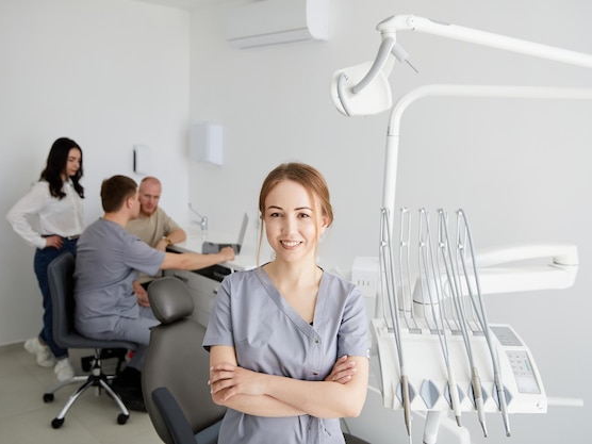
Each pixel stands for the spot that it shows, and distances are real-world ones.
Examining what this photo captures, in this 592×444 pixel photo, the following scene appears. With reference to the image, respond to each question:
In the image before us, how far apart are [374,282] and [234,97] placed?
2413 mm

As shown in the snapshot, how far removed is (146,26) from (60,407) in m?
2.80

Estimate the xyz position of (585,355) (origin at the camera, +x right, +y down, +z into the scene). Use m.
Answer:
(1.20, 0.55, 2.30)

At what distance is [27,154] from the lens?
149 inches

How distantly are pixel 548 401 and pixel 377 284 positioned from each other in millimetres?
764

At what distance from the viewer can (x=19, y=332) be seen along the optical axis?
12.9ft

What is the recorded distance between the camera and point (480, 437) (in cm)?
260

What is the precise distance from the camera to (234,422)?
140 cm

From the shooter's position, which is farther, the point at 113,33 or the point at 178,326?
the point at 113,33

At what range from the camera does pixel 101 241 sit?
293cm

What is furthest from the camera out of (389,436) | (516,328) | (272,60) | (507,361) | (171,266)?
(272,60)

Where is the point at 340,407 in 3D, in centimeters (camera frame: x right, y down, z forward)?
(10, 44, 130)

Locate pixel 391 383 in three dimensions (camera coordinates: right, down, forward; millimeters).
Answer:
(230, 390, 1330)

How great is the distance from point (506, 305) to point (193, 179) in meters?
2.88

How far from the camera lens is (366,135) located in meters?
3.15

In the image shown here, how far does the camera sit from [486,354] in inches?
54.7

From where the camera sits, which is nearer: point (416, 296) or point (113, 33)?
point (416, 296)

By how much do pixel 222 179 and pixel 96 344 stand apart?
1772mm

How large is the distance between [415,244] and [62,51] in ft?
9.10

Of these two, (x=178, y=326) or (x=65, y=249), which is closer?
(x=178, y=326)

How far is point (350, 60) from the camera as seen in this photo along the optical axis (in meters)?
3.23

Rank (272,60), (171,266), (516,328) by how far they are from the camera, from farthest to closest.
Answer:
(272,60) > (171,266) > (516,328)

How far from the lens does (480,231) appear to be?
2597 millimetres
